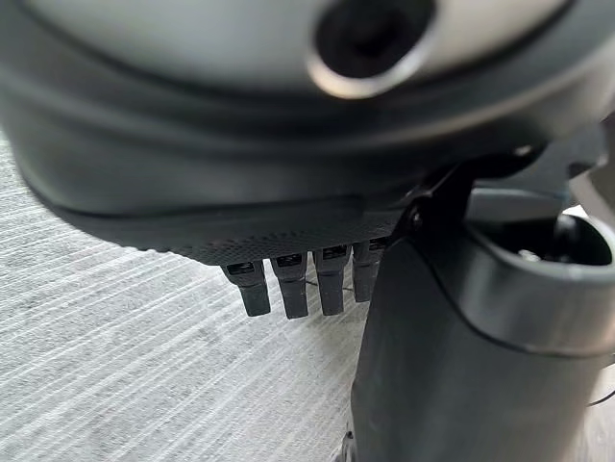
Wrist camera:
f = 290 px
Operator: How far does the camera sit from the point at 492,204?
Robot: 0.051m
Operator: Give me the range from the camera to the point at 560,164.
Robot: 0.053m
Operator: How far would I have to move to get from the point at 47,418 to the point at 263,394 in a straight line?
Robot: 0.361m
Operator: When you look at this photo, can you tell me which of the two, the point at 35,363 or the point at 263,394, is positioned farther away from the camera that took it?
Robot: The point at 263,394
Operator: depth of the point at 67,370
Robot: 0.463m
